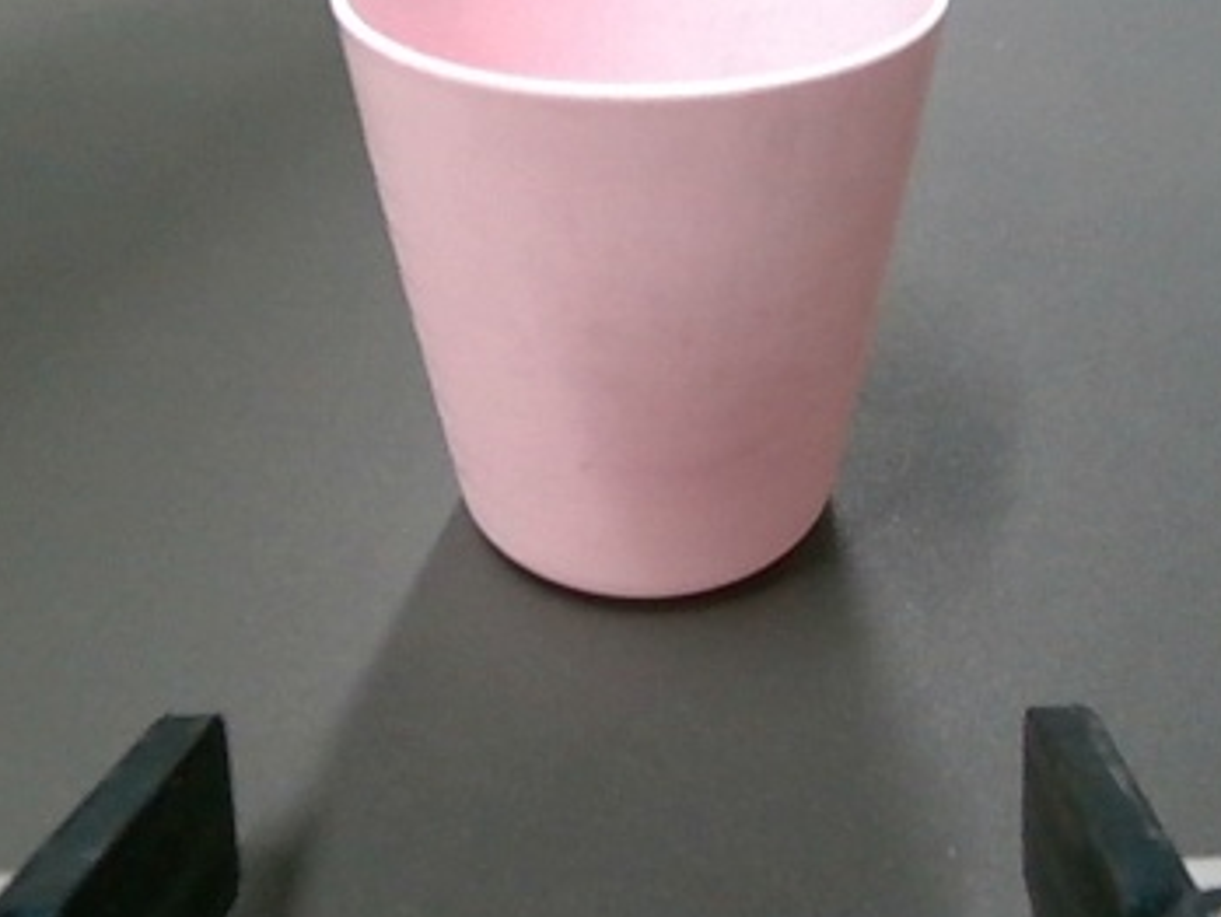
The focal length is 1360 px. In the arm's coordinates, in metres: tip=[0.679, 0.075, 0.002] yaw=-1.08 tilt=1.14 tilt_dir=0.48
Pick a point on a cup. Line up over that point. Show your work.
Cup: pixel (645, 239)
Spot straight below the gripper: (636, 803)
Error right in the image ≈ 0.003 m
Error up in the image ≈ 0.020 m
Image right, in the arm's axes = (cos(yaw), sin(yaw)) = (cos(-1.08), sin(-1.08)) = (0.471, -0.882)
Image up, in the arm's axes = (-sin(yaw), cos(yaw)) = (0.882, 0.471)
Move = error right × image right + error up × image up = 0.003 × (0.471, -0.882) + 0.020 × (0.882, 0.471) = (0.019, 0.007) m
Goal = tip + move = (0.679, 0.075) + (0.019, 0.007) = (0.698, 0.082) m
Length of the move = √(0.019² + 0.007²) = 0.02025 m
Lined up before moving (within 0.02 m)? 0.02025 ≥ 0.02, so no
